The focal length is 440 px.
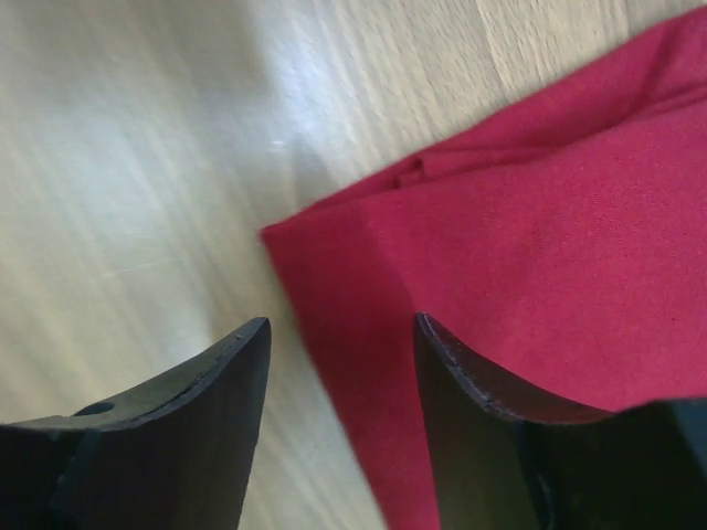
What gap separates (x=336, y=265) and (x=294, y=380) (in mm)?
50

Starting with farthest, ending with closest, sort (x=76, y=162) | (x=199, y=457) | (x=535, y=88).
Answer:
1. (x=535, y=88)
2. (x=76, y=162)
3. (x=199, y=457)

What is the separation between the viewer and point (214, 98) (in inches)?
5.81

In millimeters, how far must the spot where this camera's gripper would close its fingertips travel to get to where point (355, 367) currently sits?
27

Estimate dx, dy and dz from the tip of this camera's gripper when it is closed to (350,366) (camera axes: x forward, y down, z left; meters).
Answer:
(0.019, 0.019, -0.003)

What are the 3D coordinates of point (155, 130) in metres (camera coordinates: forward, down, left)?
(0.146, -0.046, 0.068)

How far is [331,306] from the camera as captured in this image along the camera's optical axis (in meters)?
0.162

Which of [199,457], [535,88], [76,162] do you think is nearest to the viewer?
[199,457]

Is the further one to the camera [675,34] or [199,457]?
[675,34]

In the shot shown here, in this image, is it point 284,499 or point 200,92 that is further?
point 284,499

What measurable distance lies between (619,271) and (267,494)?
166 mm

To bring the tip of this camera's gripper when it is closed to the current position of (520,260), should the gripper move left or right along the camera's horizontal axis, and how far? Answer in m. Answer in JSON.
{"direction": "right", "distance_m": 0.066}

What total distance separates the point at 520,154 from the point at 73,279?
16.5 cm

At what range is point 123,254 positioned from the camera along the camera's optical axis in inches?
5.99

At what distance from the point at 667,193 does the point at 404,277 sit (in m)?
0.105

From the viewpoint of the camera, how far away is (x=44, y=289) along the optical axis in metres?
0.150

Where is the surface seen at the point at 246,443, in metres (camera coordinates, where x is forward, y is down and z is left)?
(0.117, 0.047, 0.029)

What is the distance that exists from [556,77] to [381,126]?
71 millimetres

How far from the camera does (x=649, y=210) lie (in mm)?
163

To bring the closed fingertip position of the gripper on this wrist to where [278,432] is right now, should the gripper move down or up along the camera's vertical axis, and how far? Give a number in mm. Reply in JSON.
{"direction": "down", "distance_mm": 46}

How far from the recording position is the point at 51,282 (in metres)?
0.150

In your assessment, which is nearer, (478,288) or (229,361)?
(229,361)

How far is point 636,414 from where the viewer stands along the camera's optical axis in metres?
0.037

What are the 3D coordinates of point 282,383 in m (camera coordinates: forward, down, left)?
(0.170, 0.045, 0.029)

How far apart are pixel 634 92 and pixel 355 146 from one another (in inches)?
4.23

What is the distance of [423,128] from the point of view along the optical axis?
16.1 centimetres

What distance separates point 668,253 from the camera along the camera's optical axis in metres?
0.168
